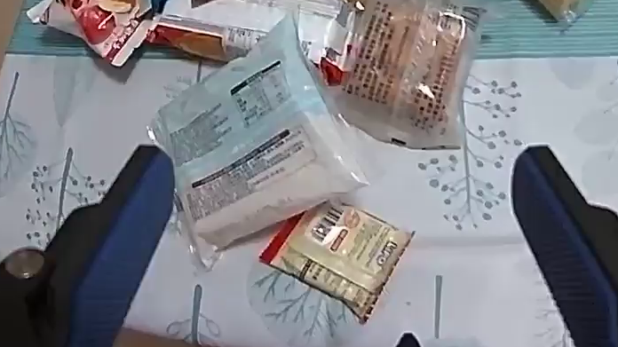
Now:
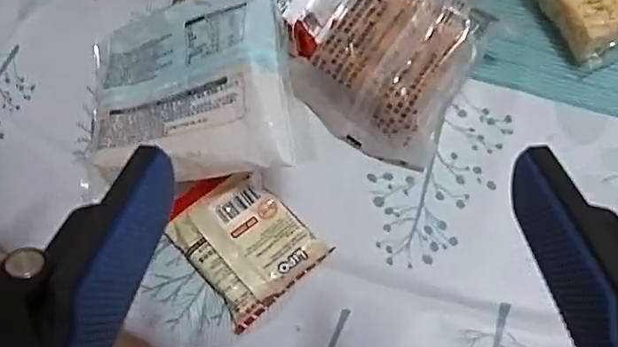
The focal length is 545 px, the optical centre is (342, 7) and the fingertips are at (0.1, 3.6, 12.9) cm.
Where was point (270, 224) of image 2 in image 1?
[358, 231]
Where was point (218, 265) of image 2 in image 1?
[330, 277]
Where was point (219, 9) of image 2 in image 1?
[256, 71]
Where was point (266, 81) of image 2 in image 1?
[322, 123]
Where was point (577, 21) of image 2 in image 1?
out of view
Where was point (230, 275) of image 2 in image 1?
[342, 281]
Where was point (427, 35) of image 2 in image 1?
[434, 42]
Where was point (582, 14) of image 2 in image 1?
out of view
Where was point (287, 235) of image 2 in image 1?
[375, 234]
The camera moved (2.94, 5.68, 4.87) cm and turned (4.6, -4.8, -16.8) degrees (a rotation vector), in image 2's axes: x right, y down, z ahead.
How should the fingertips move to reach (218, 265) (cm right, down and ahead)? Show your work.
Same point in image 1: (330, 277)
Lens distortion: significant, but it mostly cancels in the depth
With the camera's turn undone = (330, 277) rotated by (-4.6, 4.8, 16.8) degrees = (288, 323)
Disparity in x = 288 - 218 = 70 px
Pixels from centre = 288 - 342 = -54 px
Depth = (focal length * move right - pixels from centre * move ahead) / disparity = (545 * 2.94 - (-54) * 4.87) / 70 = (1602.3 - (-262.98)) / 70 = 1865.28 / 70 = 26.6 cm
Right of the camera ≈ -6.7 cm
Down from the camera ≈ 14.0 cm
Offset = (right, down, depth) - fingertips = (-6.7, 14.0, 26.6) - (0.1, 3.6, 12.9) = (-6.8, 10.4, 13.7) cm
Between the fingers? no
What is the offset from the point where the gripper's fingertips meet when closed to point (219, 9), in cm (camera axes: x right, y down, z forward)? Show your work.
Same point in image 1: (256, 71)
Lens distortion: small
With the camera's turn undone = (256, 71) rotated by (-4.6, 4.8, 16.8) degrees = (280, 93)
Disparity in y = 93 - 9 = 84 px
Pixels from centre = 93 - 7 = 86 px
Depth = (focal length * move down - pixels from centre * move ahead) / disparity = (545 * 5.68 - 86 * 4.87) / 84 = (3095.6 - 418.82) / 84 = 2676.78 / 84 = 31.9 cm
Right of the camera = (x - centre x) * depth / focal length = (219 - 342) * 31.9 / 545 = -7.2 cm
Down from the camera = (y - centre y) * depth / focal length = (9 - 7) * 31.9 / 545 = 0.1 cm
Offset = (right, down, depth) - fingertips = (-7.2, 0.1, 31.9) - (0.1, 3.6, 12.9) = (-7.3, -3.5, 19.0) cm
Between the fingers? no
